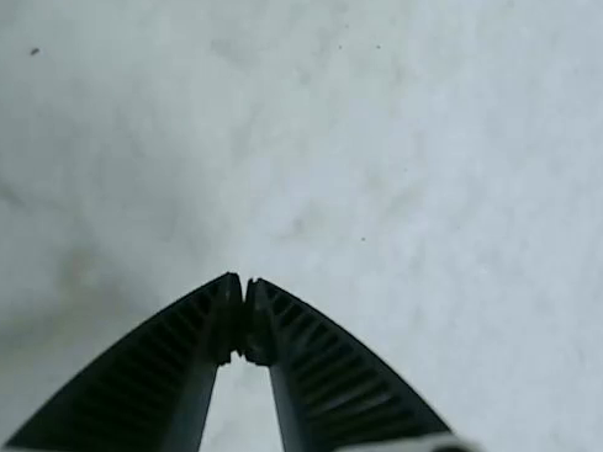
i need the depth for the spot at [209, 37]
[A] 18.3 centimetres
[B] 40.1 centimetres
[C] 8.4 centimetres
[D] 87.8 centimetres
[A]
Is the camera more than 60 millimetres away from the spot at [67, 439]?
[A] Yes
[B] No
[A]
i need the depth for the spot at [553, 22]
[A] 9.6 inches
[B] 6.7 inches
[A]
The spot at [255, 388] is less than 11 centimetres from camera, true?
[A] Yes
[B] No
[B]
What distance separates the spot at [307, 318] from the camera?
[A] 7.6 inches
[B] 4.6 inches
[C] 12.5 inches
[B]
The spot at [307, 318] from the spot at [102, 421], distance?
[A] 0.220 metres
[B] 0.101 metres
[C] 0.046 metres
[C]
